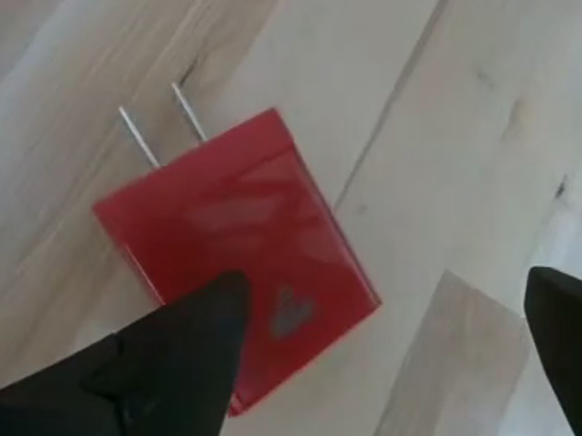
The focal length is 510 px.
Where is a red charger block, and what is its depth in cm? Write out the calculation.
Pixel: (226, 212)
Opposite edges: (182, 157), (316, 356)
Apparent size = √((316 - 182)² + (356 - 157)²) = 240 px
True size ≈ 5.5 cm
Distance from the camera = focal length × true size / apparent size = 510 × 5.5 / 240 = 11.7 cm
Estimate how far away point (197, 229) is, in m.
0.112
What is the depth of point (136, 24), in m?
0.135
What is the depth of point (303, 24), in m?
0.155
